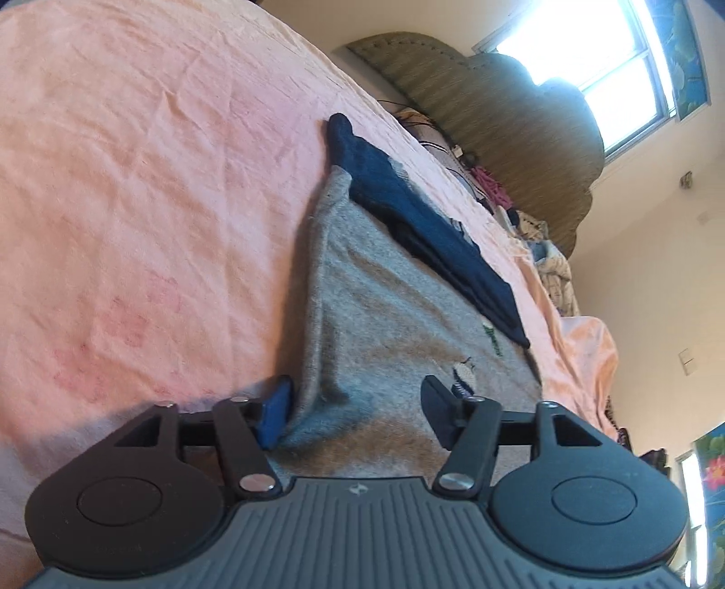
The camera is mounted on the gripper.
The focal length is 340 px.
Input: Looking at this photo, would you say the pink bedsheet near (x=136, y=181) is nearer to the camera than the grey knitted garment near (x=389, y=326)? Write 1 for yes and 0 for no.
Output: 1
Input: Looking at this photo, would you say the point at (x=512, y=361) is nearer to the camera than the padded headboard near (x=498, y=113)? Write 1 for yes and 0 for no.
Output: 1
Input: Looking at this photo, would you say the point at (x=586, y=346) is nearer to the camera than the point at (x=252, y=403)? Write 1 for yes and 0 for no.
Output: 0
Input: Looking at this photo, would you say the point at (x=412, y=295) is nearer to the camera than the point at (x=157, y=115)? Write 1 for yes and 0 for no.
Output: 0
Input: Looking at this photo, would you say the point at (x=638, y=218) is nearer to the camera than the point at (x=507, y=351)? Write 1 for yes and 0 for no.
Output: 0
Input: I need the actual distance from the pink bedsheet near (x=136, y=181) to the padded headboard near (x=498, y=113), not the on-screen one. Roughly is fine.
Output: 63 in
